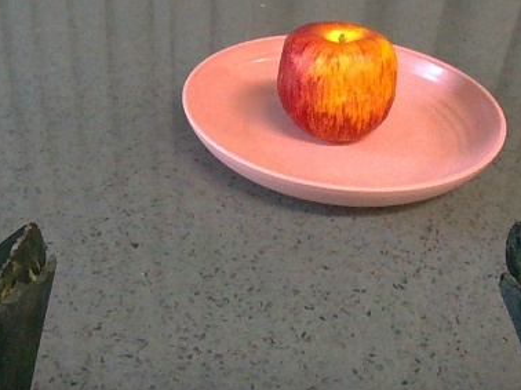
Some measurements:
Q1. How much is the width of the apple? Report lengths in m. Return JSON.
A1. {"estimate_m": 0.067}

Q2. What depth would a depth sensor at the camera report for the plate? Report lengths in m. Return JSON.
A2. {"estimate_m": 0.328}

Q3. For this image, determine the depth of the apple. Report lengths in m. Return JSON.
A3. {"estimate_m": 0.303}

